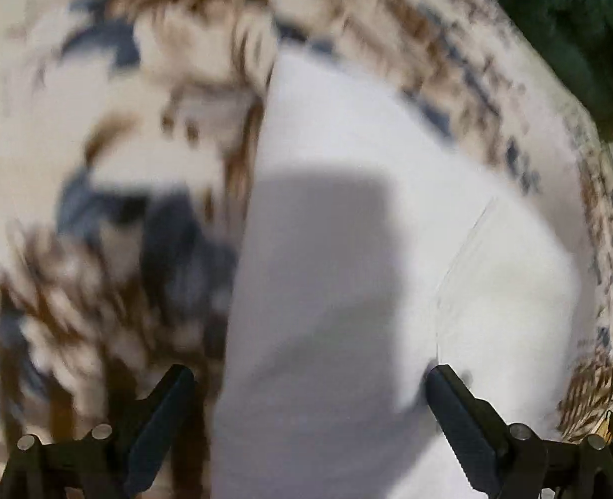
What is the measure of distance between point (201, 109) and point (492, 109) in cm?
26.7

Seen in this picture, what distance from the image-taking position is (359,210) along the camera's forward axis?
0.146m

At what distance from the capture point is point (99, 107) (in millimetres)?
119

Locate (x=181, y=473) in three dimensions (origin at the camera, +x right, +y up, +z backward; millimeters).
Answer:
(-61, -105, -108)

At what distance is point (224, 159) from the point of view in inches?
5.62

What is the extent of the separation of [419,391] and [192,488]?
0.123 m

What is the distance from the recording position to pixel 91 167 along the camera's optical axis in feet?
0.383

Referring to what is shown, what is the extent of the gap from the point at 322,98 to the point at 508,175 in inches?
7.34

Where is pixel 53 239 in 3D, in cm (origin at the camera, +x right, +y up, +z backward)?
(-11.5, 0.8, -10.4)

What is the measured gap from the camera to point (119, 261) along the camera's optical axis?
12.0 cm

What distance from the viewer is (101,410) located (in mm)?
103

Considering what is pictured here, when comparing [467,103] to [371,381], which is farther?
[467,103]

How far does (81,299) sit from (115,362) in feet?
0.107

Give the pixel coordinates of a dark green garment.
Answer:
[582, 30]

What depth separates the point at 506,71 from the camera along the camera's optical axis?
0.277 m

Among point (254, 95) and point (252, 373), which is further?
point (254, 95)

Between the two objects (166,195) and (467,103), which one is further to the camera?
(467,103)

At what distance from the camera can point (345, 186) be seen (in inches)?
5.77

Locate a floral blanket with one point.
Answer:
(32, 151)
